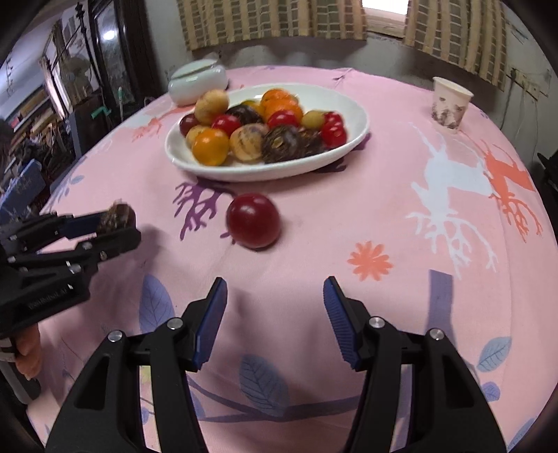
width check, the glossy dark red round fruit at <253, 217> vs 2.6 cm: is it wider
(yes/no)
yes

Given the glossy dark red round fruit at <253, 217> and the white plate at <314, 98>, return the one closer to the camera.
the glossy dark red round fruit

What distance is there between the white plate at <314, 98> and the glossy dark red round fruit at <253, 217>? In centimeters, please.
25.4 cm

